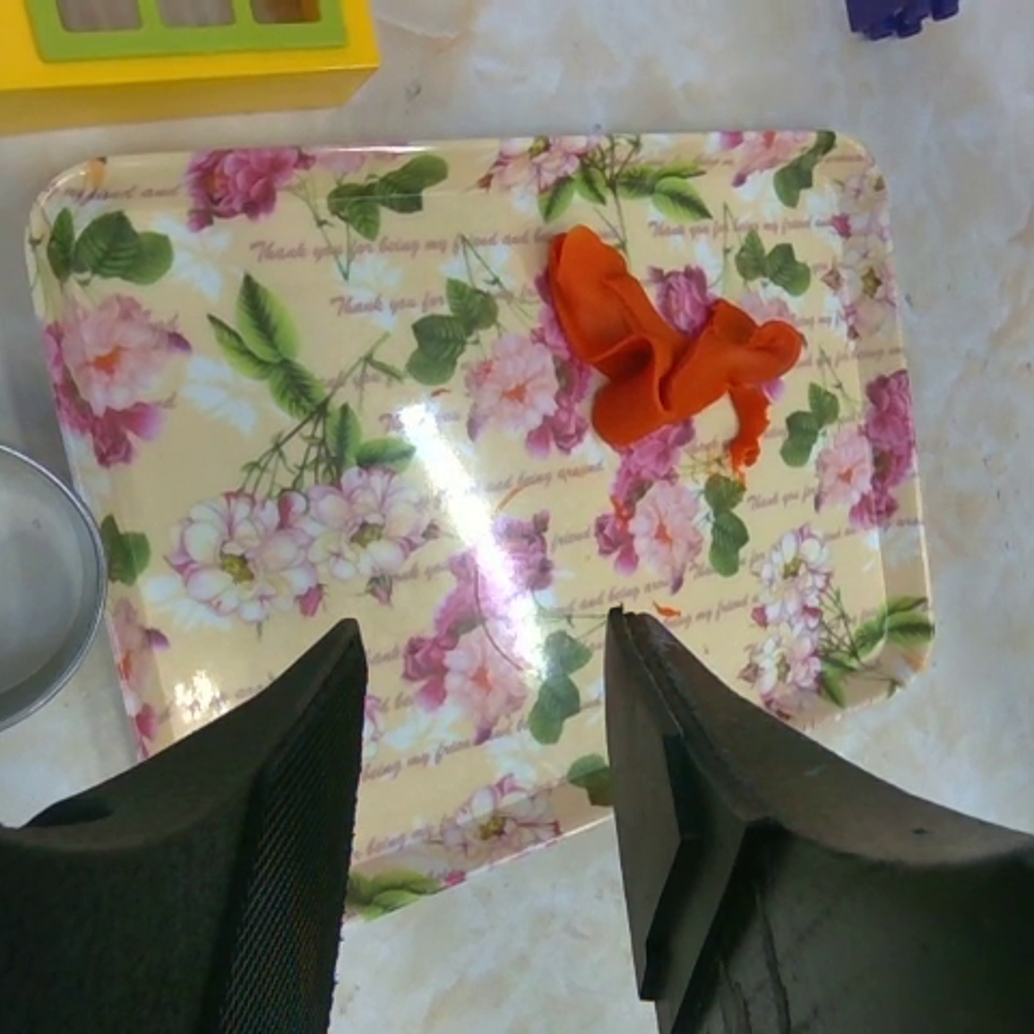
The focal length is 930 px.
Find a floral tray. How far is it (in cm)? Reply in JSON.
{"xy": [339, 457], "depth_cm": 26.8}
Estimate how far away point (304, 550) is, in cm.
26.5
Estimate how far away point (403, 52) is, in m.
0.276
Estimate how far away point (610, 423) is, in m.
0.302
